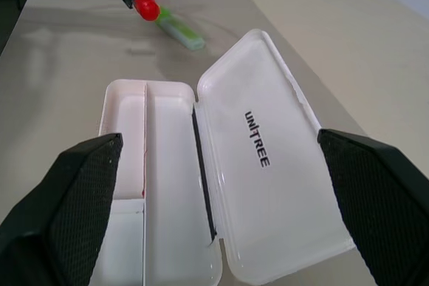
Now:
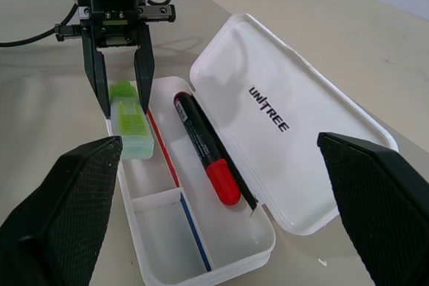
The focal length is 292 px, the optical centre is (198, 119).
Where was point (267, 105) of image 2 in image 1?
[257, 134]
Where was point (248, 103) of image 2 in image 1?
[241, 126]
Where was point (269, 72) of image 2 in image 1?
[268, 100]
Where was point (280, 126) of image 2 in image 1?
[262, 160]
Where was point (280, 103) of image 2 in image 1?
[269, 136]
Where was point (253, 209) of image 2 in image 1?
[212, 240]
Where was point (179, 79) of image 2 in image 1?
[186, 86]
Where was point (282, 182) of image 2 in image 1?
[246, 222]
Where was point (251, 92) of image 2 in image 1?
[246, 116]
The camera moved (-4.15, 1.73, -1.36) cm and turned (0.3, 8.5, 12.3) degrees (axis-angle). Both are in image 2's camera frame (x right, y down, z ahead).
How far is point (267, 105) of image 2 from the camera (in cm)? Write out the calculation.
Match in image 1: (257, 134)
Lens distortion: small
With the camera's turn undone = (257, 134) rotated by (-0.3, -8.5, -12.3) degrees = (215, 127)
Shift in x = 215 − 267 = -52 px
Pixels from centre = 215 − 198 = 17 px
Depth = (focal length × move right − pixels from centre × move ahead) ÷ shift = (292 × (-4.15) − 17 × (-1.36)) ÷ (-52) = (-1211.8 − (-23.12)) ÷ (-52) = -1188.68 ÷ (-52) = 22.9 cm
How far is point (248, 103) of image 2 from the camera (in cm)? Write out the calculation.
Match in image 1: (241, 126)
Lens distortion: small
With the camera's turn undone = (241, 126) rotated by (-0.3, -8.5, -12.3) degrees = (198, 123)
Shift in x = 198 − 248 = -50 px
Pixels from centre = 198 − 198 = 0 px
Depth = (focal length × move right − pixels from centre × move ahead) ÷ shift = (292 × (-4.15) − 0 × (-1.36)) ÷ (-50) = (-1211.8 − 0) ÷ (-50) = -1211.8 ÷ (-50) = 24.2 cm
